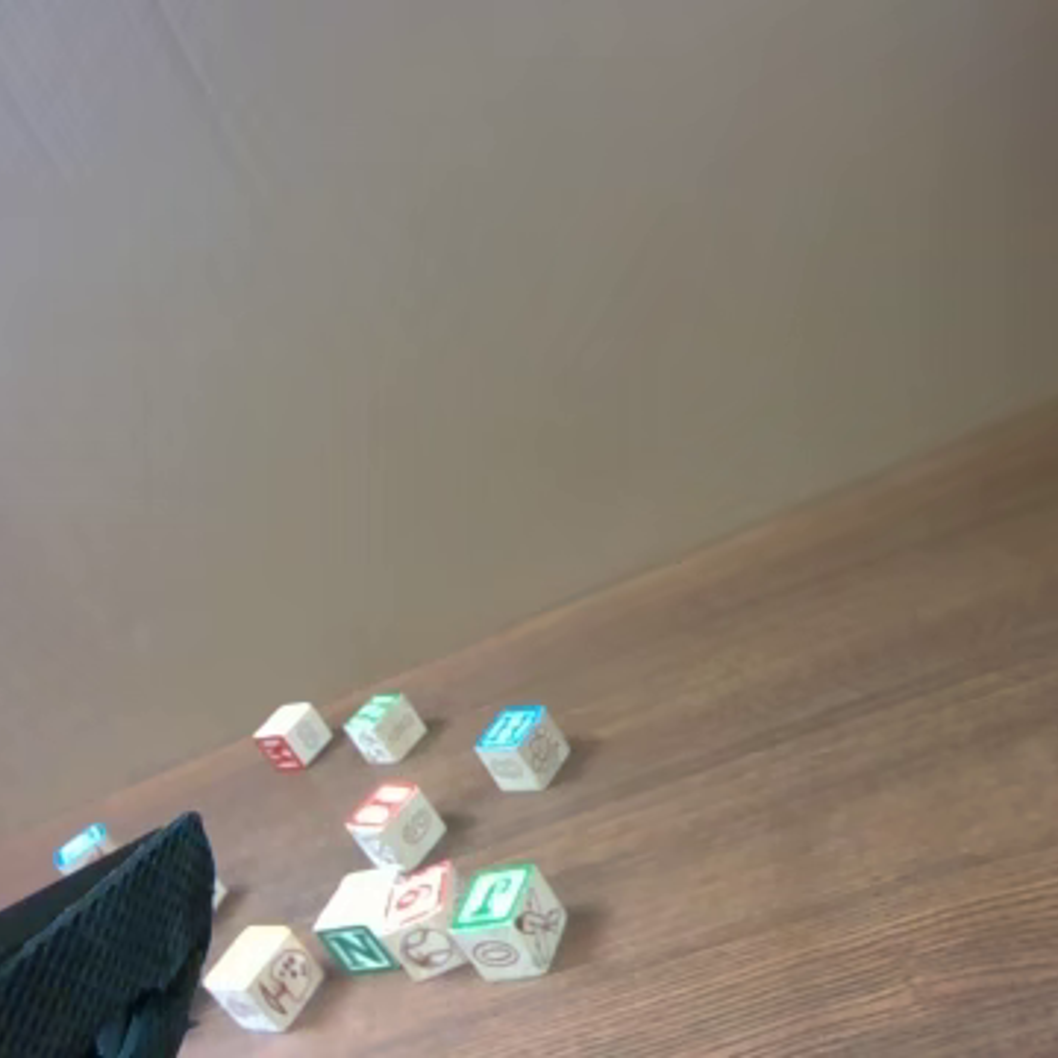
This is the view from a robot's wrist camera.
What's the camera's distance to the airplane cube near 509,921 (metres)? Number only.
0.354
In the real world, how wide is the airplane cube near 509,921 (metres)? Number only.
0.041
